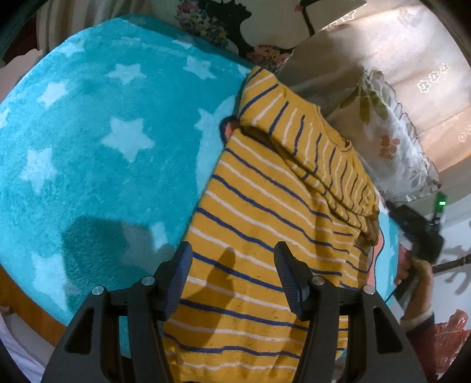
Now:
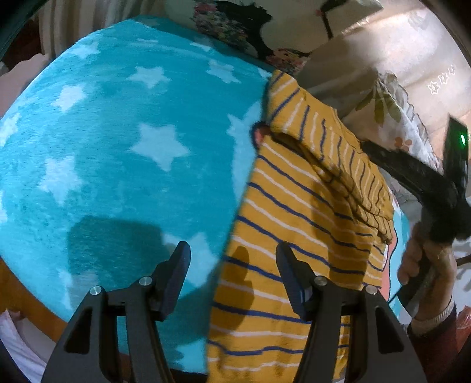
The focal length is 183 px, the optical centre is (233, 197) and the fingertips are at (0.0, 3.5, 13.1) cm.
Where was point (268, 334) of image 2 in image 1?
[229, 333]
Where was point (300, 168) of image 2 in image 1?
[270, 162]
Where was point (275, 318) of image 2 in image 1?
[237, 317]
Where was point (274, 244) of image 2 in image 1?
[237, 239]
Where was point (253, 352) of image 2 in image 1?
[213, 350]
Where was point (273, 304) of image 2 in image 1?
[234, 301]
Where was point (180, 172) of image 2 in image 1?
[144, 163]
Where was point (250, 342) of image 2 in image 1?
[210, 339]
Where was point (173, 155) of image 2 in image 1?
[139, 147]
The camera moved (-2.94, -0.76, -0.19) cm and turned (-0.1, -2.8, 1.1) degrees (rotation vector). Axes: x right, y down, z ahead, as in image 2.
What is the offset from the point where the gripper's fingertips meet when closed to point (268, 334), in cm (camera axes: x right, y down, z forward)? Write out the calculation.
Same point in image 1: (229, 333)
Lens distortion: too large to triangulate
Estimated depth ≈ 13.9 cm
Right of the camera ≈ 3.4 cm
Down from the camera ≈ 13.5 cm
Offset = (right, down, depth) − fingertips = (3.4, 13.5, 13.9) − (0.0, 3.5, 13.1) = (3.4, 10.0, 0.8) cm
If I closed now, would that point be between the fingertips? no
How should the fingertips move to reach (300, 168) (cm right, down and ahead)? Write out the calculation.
Same point in image 1: (270, 162)
Lens distortion: too large to triangulate
Estimated depth ≈ 22.8 cm
Right of the camera ≈ 8.9 cm
Down from the camera ≈ -3.8 cm
Offset = (right, down, depth) − fingertips = (8.9, -3.8, 22.8) − (0.0, 3.5, 13.1) = (8.9, -7.3, 9.7) cm
If I closed now, would that point be between the fingertips? no
